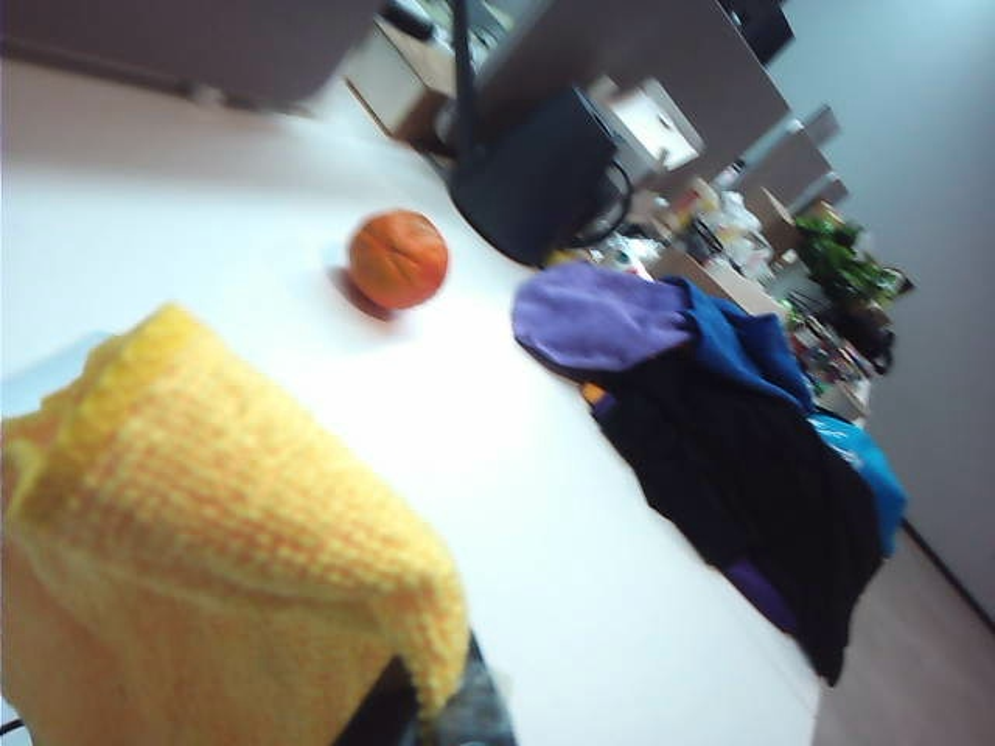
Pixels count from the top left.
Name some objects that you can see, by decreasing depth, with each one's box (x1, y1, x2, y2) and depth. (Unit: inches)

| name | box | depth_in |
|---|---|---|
| blue cloth | [664, 277, 815, 413] | 28.2 |
| purple cloth | [513, 261, 695, 375] | 27.8 |
| blue cloth | [808, 413, 908, 556] | 27.2 |
| purple cloth | [723, 560, 798, 634] | 25.8 |
| black cloth | [595, 351, 882, 684] | 25.4 |
| orange fruit | [348, 210, 448, 309] | 20.4 |

